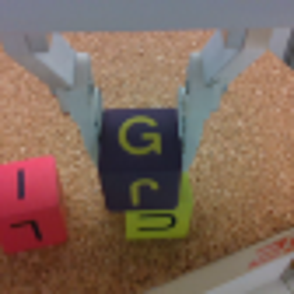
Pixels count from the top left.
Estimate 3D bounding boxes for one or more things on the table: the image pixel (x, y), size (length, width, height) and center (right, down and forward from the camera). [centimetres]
yellow-green cube: [176, 222]; [3.9, 1.5, 3.8]; [0.9, 3.7, 19.5] cm

